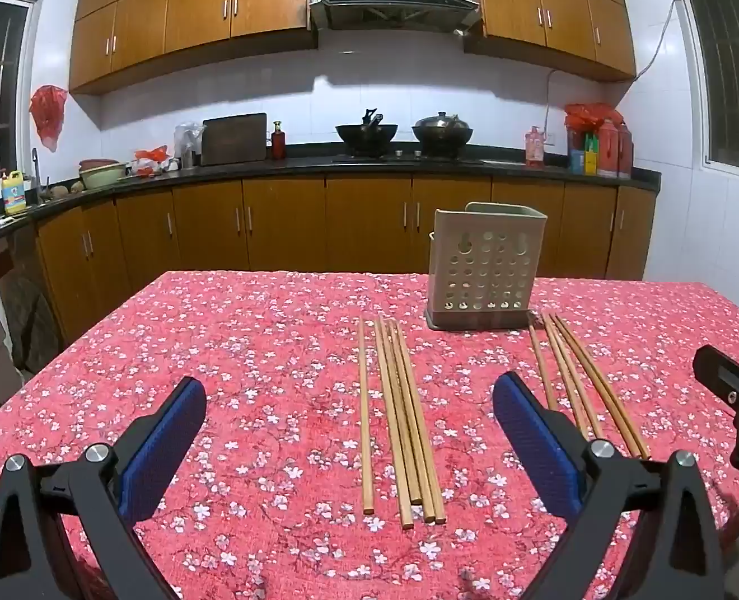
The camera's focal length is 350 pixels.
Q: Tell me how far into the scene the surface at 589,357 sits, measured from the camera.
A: Around 33.2 cm.
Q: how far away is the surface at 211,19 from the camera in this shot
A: Looks like 120.5 cm.
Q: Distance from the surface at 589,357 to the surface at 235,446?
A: Looks like 36.8 cm.
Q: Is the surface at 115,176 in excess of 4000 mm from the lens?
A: No
